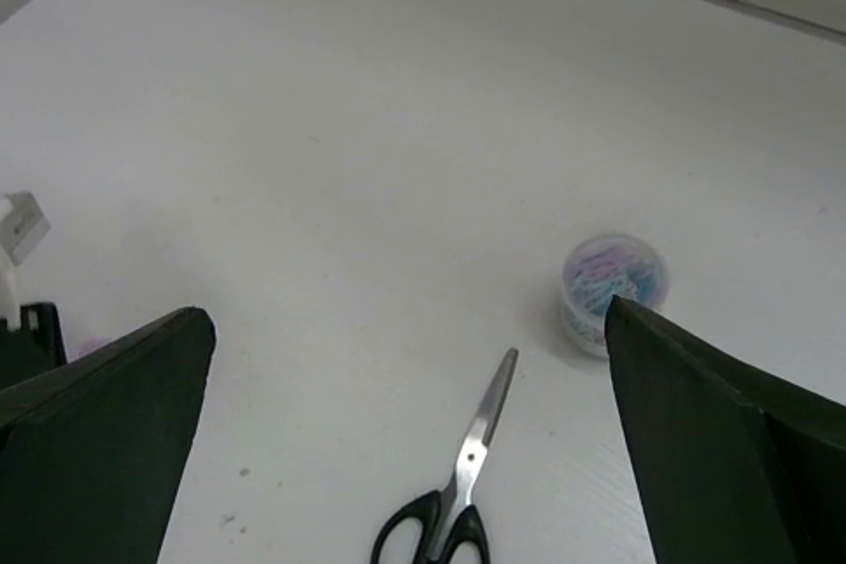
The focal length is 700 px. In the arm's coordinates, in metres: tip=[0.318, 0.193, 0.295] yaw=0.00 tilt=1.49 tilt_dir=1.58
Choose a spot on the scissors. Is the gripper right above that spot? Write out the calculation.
Scissors: at (447, 512)
Going straight down, the gripper lands at: (502, 554)
Error right in the picture ≈ -0.029 m
Error up in the picture ≈ 0.022 m
Picture right, in the arm's axes = (cos(yaw), sin(yaw)) = (cos(0.00), sin(0.00)) = (1.000, 0.000)
Picture up, in the arm's axes = (-sin(yaw), cos(yaw)) = (0.000, 1.000)
Move = error right × picture right + error up × picture up = -0.029 × (1.000, 0.000) + 0.022 × (0.000, 1.000) = (-0.029, 0.022) m
Goal = tip + move = (0.318, 0.193) + (-0.029, 0.022) = (0.289, 0.215) m
Distance to move = √((-0.029)² + 0.022²) = 0.036 m
Lined up (within 0.02 m)? 0.036 ≥ 0.02, so no
